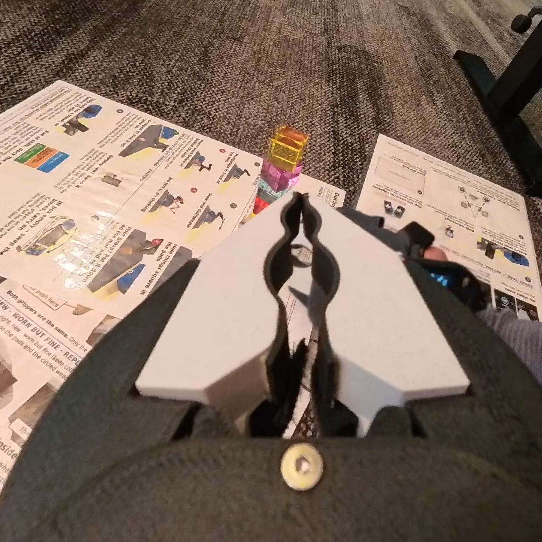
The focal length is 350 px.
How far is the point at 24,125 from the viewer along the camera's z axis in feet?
1.424

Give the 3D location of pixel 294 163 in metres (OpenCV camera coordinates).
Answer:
(0.020, -0.089, 0.270)

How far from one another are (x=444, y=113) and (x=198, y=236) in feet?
2.018

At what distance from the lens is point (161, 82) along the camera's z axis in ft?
1.766

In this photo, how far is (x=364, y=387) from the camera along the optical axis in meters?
0.070

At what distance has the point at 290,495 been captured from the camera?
0.051m

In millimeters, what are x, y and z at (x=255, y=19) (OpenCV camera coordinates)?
(-35, -584, 737)

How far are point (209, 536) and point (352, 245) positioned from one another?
0.073 metres

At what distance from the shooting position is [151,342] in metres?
0.078

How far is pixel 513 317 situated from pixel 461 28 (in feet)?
4.159

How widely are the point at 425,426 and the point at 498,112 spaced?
0.875 meters

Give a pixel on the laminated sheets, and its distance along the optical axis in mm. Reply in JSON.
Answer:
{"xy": [73, 198], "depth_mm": 393}

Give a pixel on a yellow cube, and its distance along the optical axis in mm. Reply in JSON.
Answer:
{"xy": [289, 146], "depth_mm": 260}

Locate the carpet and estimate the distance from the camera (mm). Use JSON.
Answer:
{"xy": [295, 19], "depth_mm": 786}

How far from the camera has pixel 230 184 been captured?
447 millimetres

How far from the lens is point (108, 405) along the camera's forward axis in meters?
0.068

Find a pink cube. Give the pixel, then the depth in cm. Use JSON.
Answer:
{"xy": [281, 175], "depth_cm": 28.4}

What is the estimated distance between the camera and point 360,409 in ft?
0.245
